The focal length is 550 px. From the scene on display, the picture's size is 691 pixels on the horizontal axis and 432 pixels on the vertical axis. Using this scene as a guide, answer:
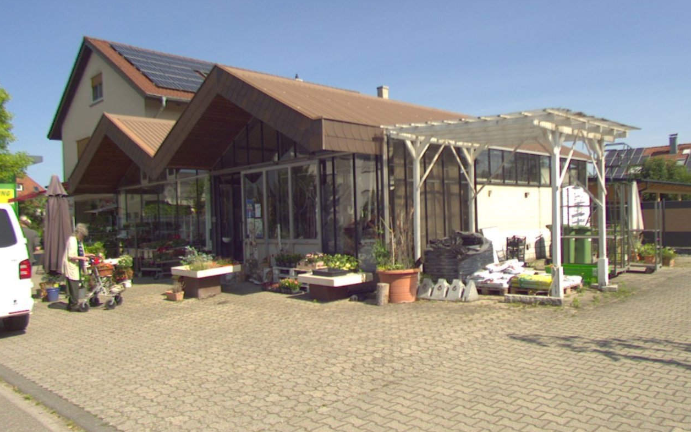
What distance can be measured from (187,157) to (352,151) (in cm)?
578

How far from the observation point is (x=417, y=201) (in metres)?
11.3

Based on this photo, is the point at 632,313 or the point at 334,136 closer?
the point at 632,313

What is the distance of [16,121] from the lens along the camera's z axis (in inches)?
1181

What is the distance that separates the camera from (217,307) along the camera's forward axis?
992 centimetres

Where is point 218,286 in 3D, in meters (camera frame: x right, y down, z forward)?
(-2.50, 1.36, 10.90)

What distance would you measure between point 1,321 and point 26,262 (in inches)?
34.4

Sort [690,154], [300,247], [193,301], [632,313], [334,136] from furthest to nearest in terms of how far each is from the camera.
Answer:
1. [690,154]
2. [300,247]
3. [193,301]
4. [334,136]
5. [632,313]

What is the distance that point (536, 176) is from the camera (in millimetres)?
14446

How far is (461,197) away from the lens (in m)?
12.1

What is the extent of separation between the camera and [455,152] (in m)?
12.4

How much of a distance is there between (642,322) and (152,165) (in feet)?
37.0

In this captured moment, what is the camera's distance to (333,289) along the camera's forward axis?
9.68 m

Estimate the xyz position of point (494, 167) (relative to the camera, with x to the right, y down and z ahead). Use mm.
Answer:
(3543, -1128, 12992)

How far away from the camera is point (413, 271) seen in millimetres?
9139

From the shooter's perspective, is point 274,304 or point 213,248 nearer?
point 274,304

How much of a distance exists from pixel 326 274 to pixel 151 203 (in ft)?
34.2

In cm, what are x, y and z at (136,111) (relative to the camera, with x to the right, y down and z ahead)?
(-833, -405, 2219)

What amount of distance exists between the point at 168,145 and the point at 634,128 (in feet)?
32.7

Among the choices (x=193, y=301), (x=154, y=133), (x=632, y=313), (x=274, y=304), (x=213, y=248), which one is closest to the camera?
(x=632, y=313)

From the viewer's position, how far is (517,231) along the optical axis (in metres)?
13.5

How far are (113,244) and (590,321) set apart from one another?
1519 cm

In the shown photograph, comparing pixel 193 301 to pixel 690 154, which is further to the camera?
pixel 690 154
